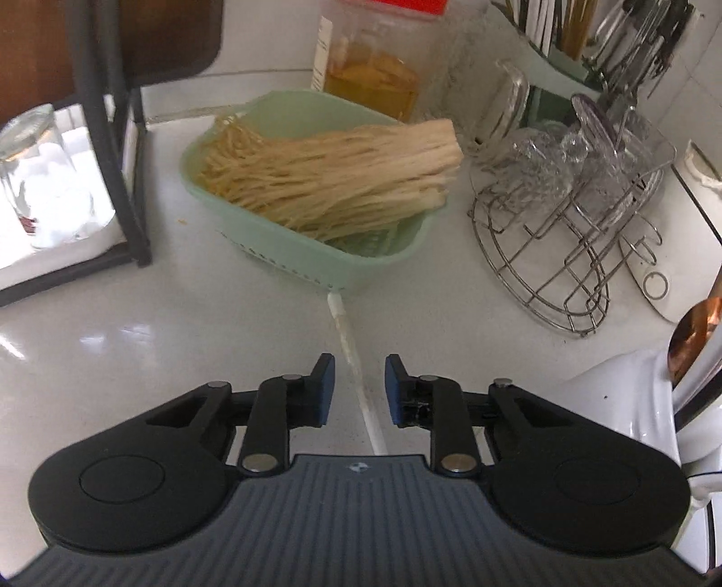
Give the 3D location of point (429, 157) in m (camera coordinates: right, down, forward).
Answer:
(0.036, -0.066, 0.165)

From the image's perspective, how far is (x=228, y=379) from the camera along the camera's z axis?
6.43 inches

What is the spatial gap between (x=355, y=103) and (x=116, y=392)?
25.5 cm

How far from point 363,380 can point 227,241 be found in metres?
0.12

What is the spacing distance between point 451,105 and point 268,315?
24.8cm

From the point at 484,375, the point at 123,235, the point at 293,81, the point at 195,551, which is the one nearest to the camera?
the point at 195,551

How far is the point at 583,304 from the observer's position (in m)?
0.26

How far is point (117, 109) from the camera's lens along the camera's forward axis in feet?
0.48

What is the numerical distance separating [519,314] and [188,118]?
34.7cm

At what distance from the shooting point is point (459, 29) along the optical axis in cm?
24.2

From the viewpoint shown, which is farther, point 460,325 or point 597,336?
point 597,336

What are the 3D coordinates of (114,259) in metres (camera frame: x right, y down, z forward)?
(-0.151, -0.015, 0.167)

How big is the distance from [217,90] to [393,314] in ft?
0.88

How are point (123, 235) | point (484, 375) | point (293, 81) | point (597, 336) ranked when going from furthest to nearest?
1. point (293, 81)
2. point (597, 336)
3. point (484, 375)
4. point (123, 235)

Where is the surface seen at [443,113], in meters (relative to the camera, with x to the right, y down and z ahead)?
(0.080, -0.164, 0.290)

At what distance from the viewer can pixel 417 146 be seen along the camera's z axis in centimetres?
16.7

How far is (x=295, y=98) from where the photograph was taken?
213 mm

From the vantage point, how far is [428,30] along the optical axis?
0.20 meters

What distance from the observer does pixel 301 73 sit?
11.26 inches

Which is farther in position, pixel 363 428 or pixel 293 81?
pixel 293 81

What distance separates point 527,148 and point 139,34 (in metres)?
0.27

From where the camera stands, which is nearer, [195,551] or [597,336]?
[195,551]

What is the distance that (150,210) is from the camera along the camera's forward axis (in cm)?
20.6
